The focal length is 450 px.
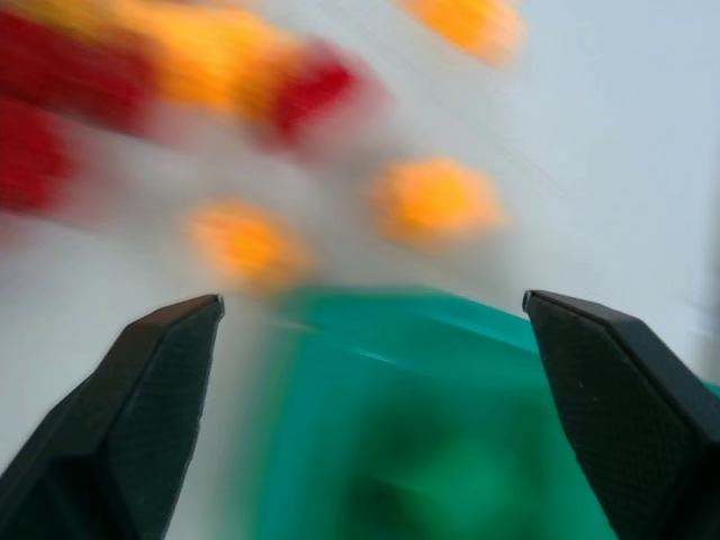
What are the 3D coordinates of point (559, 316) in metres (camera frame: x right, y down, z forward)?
(0.041, 0.009, 0.089)

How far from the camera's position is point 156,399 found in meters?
0.068

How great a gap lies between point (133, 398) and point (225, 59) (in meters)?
0.169

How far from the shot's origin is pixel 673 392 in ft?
0.201

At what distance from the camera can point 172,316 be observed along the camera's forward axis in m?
0.079

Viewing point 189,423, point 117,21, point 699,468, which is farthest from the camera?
point 117,21

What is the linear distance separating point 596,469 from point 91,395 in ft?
0.267

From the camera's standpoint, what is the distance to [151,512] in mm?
66

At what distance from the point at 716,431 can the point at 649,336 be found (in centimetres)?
1.8

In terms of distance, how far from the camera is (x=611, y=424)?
7.1 cm

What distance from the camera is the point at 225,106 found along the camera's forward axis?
0.196m

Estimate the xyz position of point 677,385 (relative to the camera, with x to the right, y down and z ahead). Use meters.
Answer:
(0.046, 0.017, 0.063)

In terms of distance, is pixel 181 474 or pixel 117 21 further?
pixel 117 21

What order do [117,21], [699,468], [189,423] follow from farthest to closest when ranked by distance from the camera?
[117,21] → [189,423] → [699,468]

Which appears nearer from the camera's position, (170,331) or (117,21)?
(170,331)

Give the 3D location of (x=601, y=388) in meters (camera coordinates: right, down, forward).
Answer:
(0.042, 0.020, 0.074)

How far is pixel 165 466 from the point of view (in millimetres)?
70

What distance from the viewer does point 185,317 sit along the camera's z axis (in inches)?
3.17

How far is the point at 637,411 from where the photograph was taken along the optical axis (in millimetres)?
66

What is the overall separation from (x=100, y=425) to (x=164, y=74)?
16.4cm

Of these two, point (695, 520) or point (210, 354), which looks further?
point (210, 354)

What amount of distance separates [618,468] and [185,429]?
7.2 centimetres
